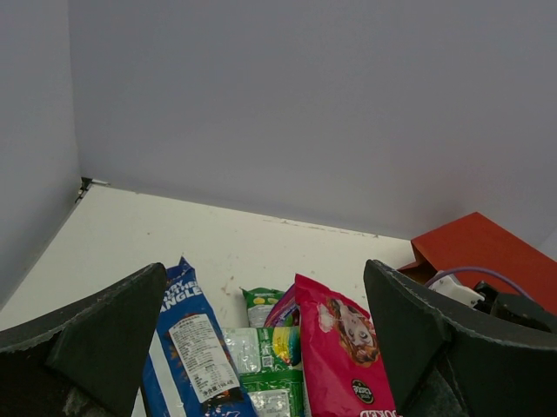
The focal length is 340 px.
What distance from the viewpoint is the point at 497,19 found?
590mm

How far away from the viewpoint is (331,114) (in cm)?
67.4

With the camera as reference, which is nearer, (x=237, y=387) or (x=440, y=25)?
(x=237, y=387)

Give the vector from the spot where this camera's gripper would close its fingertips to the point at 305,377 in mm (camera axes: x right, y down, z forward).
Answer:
(34, 172, 251)

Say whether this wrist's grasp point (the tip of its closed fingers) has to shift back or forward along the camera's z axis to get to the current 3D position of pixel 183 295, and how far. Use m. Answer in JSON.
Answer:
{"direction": "forward", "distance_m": 0.284}

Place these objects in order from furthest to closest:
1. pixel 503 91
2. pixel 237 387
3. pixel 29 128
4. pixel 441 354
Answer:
pixel 503 91 → pixel 29 128 → pixel 237 387 → pixel 441 354

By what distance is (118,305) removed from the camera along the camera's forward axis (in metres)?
0.104

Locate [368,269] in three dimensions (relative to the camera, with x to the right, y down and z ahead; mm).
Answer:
(36, 25, 144)

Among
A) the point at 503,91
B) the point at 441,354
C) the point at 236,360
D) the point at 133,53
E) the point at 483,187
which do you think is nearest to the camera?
the point at 441,354

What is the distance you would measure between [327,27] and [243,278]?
464 millimetres

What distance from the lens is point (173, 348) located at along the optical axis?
370 mm

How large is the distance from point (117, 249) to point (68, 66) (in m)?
0.328

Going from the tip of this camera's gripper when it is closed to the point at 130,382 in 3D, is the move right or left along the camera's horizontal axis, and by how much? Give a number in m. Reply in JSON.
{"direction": "left", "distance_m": 0.043}

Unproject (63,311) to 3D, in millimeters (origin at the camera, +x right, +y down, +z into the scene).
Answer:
(-61, 28, 93)

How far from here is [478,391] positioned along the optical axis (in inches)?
2.62

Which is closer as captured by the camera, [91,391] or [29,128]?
[91,391]

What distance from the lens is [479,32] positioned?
1.971ft

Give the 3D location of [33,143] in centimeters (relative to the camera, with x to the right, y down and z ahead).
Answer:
(-38.7, -10.5, 51.8)

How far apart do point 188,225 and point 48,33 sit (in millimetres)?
382

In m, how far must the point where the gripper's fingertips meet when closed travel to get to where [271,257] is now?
0.531

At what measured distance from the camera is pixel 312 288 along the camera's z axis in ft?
1.560

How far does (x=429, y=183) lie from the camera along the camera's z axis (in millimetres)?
791

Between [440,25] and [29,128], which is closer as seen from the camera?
[29,128]

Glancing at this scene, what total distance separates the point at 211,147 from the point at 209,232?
17.6cm

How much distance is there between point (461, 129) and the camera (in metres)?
0.714

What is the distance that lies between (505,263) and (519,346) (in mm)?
788

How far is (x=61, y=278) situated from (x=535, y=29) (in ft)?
2.976
